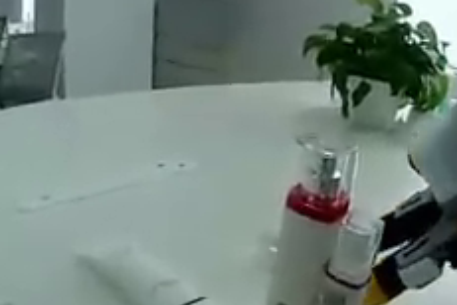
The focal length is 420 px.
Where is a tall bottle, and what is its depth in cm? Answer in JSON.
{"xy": [317, 201], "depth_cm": 26.1}
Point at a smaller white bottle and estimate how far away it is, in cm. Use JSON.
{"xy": [345, 282], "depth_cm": 26.0}
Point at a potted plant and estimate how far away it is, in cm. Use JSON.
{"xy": [384, 64], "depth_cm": 85.4}
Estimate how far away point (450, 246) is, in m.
0.264
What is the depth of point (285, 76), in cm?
279.9
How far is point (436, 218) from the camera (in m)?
0.324
